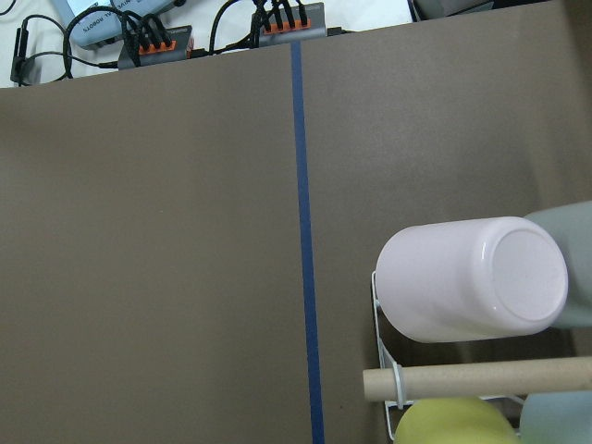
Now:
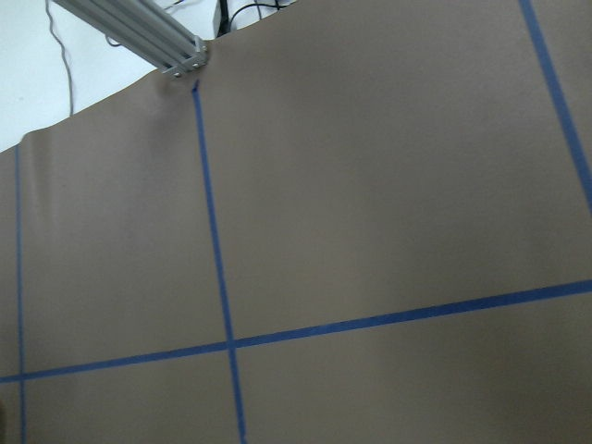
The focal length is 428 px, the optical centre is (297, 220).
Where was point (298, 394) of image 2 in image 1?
out of view
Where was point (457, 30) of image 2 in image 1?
[233, 167]
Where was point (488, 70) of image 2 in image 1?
[252, 221]
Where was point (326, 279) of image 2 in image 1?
[38, 423]
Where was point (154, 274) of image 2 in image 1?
out of view
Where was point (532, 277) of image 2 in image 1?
out of view
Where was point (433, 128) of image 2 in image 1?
[187, 269]
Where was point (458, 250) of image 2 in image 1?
[181, 417]
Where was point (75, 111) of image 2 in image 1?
out of view
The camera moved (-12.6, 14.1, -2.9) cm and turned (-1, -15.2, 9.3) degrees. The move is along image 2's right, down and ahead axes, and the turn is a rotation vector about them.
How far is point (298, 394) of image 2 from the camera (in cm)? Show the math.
In image 1: out of view, so can't triangulate
Estimated depth ≈ 46.1 cm
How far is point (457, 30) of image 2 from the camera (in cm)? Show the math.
In image 1: (233, 167)
Lens distortion: small
With the camera's turn undone = (233, 167) rotated by (1, 15.2, -9.3) degrees = (338, 162)
Disparity in y = 162 − 30 = 132 px
Pixels from centre = 162 − 220 = -58 px
Depth = (focal length × move down − pixels from centre × move ahead) ÷ disparity = (428 × 14.1 − (-58) × (-2.9)) ÷ 132 = (6034.8 − 168.2) ÷ 132 = 5866.6 ÷ 132 = 44.4 cm
